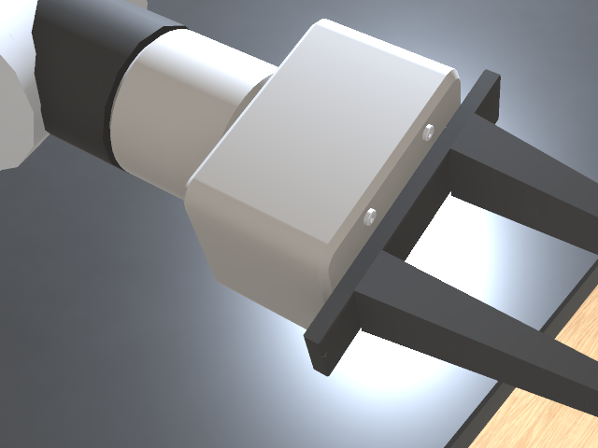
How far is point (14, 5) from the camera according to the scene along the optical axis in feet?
1.122

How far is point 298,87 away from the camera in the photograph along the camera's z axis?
0.311 m

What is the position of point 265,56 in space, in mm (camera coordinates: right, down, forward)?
(-25, -124, 748)

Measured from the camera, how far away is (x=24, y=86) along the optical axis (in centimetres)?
33.9

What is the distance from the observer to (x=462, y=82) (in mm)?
721

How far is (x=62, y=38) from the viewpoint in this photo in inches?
13.38

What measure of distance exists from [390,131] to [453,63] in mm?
460

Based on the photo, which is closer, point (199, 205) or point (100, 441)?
point (199, 205)

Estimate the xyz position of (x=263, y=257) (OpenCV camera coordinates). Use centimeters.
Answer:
(-1.1, 1.0, 29.6)

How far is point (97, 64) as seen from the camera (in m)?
0.332

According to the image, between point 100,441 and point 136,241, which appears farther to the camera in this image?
point 136,241

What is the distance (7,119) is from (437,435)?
266mm

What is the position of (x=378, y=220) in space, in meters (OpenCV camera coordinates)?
(0.024, -0.001, 0.301)

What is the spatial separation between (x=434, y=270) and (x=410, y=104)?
0.293 metres

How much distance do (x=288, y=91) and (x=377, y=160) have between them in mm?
39

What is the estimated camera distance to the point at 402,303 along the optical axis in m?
0.286

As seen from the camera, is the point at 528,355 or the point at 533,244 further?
the point at 533,244

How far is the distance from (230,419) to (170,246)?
13.2 centimetres

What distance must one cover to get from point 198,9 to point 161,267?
28.5cm

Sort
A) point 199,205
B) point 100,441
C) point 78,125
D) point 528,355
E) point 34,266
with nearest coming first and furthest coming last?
point 528,355 < point 199,205 < point 78,125 < point 100,441 < point 34,266

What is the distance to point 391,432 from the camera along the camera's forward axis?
1.647ft

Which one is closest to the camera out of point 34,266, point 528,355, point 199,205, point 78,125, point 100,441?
point 528,355

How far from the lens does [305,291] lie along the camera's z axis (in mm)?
299
